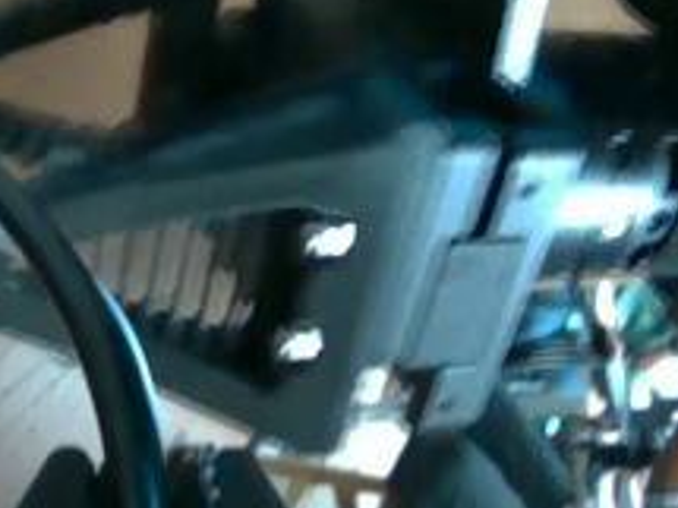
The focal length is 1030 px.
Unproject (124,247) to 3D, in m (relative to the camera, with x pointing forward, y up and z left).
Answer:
(0.164, 0.001, 0.035)

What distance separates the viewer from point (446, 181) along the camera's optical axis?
0.17 metres

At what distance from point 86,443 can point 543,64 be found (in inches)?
17.89

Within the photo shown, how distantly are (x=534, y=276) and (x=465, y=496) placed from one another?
177.3 centimetres

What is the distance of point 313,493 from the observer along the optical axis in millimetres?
2368

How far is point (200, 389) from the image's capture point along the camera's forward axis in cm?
17.8

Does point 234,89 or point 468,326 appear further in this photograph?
point 234,89

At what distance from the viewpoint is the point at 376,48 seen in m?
0.18

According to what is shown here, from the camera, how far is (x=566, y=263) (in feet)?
0.71

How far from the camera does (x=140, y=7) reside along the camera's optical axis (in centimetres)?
21.3

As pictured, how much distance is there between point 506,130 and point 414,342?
39 millimetres

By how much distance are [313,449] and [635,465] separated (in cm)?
239.3

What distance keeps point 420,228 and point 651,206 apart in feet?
0.24

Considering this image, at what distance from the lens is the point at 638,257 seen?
22.7 centimetres

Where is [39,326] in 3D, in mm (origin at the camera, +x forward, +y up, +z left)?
(163, -12, 49)

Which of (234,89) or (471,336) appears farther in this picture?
(234,89)

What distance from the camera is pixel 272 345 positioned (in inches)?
6.86

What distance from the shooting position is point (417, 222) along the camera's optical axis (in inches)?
6.52

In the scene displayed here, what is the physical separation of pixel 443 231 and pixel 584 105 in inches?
2.23

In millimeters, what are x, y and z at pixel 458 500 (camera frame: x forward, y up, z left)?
(1906, -423, -196)
